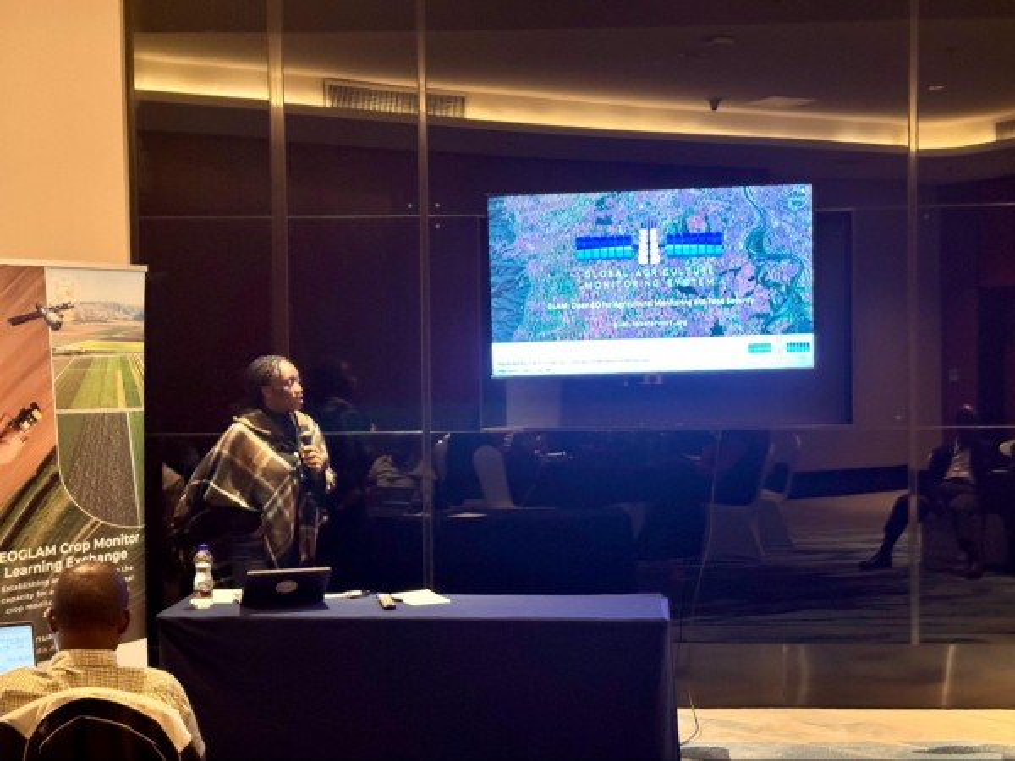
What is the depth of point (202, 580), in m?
4.277
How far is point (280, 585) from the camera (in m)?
4.078
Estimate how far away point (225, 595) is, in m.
4.320
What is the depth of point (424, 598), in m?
4.164
